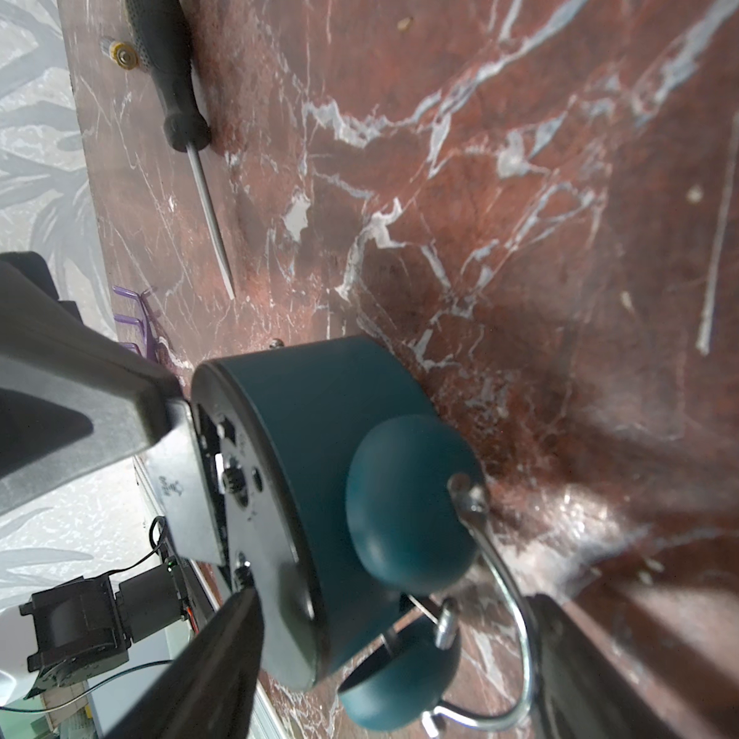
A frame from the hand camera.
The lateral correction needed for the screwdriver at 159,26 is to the left.
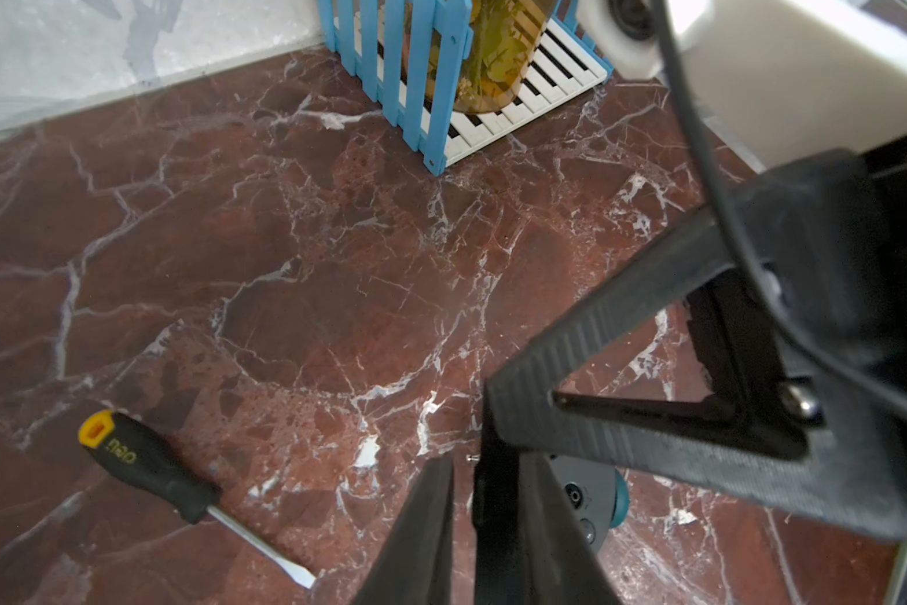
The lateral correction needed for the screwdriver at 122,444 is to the left.
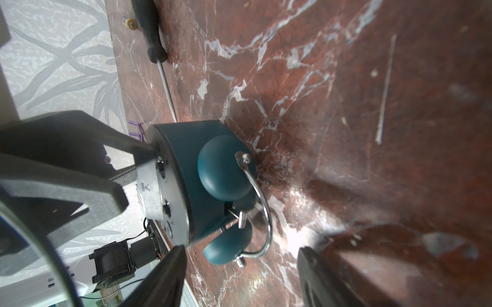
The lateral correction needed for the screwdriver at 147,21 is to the left.
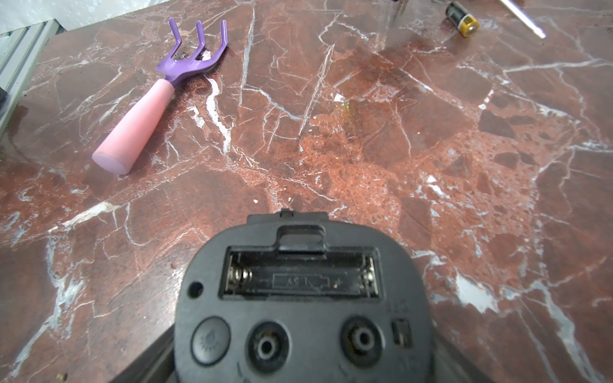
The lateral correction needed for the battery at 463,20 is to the right.
